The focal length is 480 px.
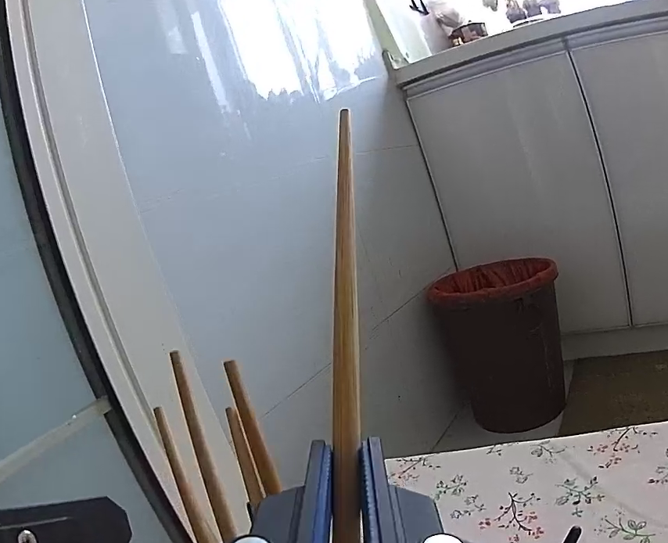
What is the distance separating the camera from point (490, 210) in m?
1.047

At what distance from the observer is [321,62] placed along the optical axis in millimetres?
833

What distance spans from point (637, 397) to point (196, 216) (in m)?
0.854

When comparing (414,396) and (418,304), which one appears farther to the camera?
(418,304)

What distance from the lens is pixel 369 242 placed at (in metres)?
0.854

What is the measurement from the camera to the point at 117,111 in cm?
48.5

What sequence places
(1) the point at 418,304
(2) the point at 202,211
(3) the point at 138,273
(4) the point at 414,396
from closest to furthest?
1. (3) the point at 138,273
2. (2) the point at 202,211
3. (4) the point at 414,396
4. (1) the point at 418,304

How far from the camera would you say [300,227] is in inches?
27.91

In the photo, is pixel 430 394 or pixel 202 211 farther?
pixel 430 394

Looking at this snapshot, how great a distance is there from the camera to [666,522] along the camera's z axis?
235 mm

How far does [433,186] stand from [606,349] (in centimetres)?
55.7

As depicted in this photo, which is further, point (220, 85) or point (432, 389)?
point (432, 389)

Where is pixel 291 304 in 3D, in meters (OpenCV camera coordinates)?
(-0.058, 0.045, 0.660)

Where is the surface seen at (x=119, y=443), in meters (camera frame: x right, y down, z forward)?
(-0.162, 0.123, 0.318)

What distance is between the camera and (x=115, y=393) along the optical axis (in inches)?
12.27

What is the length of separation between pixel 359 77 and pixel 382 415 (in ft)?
2.158

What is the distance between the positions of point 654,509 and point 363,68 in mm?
940

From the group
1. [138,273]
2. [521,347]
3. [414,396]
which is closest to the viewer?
[138,273]

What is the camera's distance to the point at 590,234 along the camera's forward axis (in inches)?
36.80

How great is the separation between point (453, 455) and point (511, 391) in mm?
493

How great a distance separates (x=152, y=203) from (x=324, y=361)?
338 mm

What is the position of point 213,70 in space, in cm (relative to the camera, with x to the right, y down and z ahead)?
(-16.6, -28.3, 61.6)

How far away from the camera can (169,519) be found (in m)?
0.327
